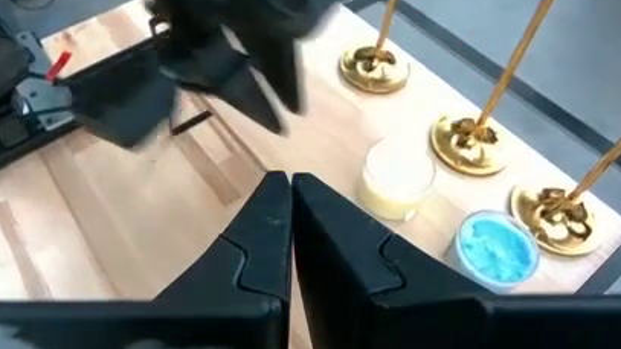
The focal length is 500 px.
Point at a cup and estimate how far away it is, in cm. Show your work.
Pixel: (398, 165)
Edges: (362, 171), (431, 185)
Apparent size = √((431 − 362)² + (185 − 171)²) = 70 px
Physical size ≈ 5.1 cm
Depth = focal length × physical size ÷ apparent size = 500 × 5.1 ÷ 70 = 36.4 cm
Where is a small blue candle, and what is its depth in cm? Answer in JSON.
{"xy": [496, 252], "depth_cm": 33.2}
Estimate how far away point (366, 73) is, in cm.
47.1
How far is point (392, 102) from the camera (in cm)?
46.2
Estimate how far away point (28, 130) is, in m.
0.59
